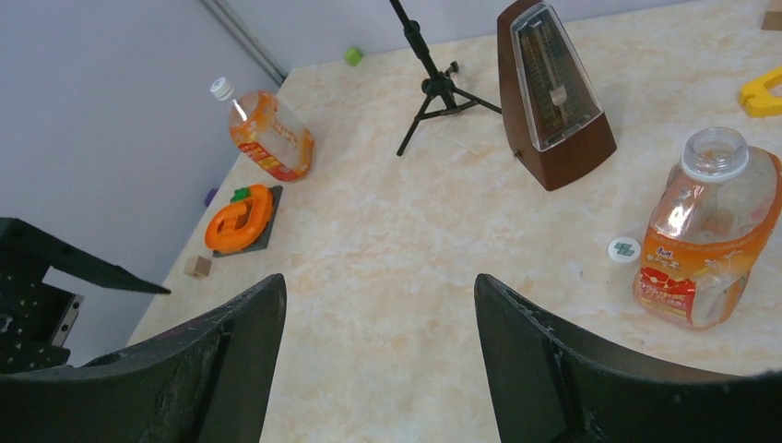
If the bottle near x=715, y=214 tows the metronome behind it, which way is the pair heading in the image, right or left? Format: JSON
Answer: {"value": "right"}
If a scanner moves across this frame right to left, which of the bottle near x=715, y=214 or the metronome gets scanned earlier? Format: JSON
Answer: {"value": "the bottle"}
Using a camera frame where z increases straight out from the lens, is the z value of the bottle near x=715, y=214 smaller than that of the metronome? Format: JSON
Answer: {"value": "yes"}
